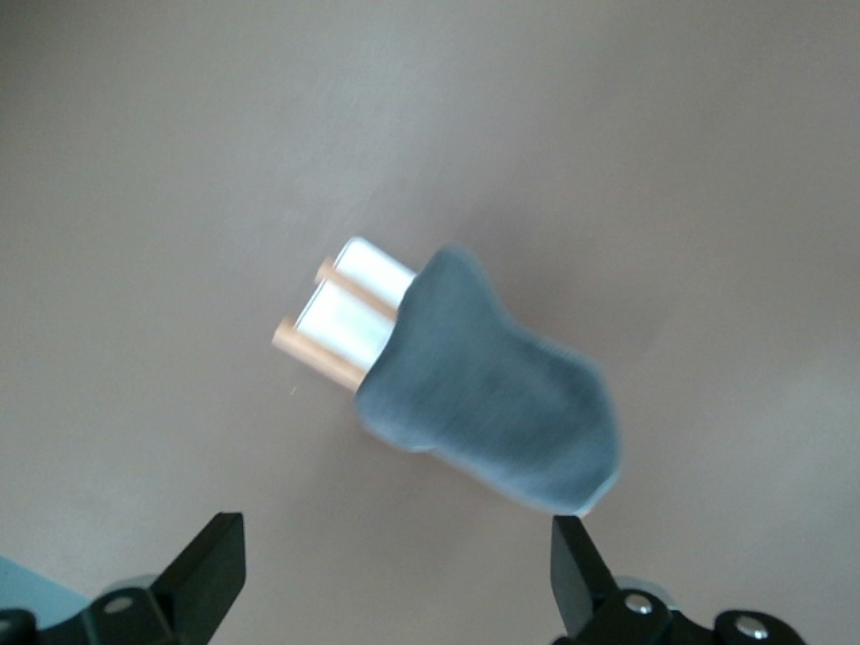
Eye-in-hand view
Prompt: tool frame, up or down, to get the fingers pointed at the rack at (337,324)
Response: Up.

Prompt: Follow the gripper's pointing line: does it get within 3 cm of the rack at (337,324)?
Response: Nope.

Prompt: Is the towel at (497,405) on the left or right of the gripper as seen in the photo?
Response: Right.

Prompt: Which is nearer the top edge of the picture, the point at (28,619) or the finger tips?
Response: The finger tips.

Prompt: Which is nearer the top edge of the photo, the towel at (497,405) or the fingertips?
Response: The towel at (497,405).

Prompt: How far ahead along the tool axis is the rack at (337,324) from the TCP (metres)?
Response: ~0.276 m.

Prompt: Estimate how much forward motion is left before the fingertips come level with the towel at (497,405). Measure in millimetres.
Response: ~176 mm.

